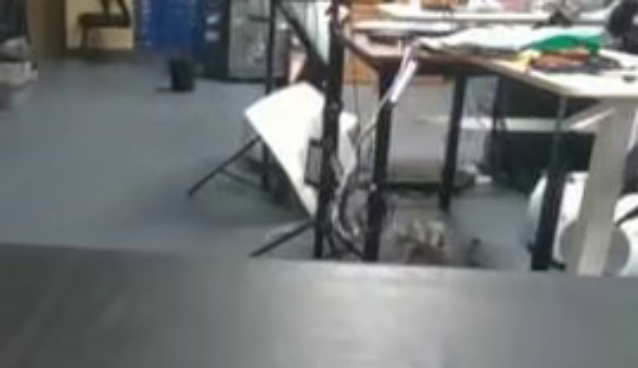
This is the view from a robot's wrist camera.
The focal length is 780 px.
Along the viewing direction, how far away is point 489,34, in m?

2.01 meters

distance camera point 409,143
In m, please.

4.22 meters

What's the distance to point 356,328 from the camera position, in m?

0.50 meters

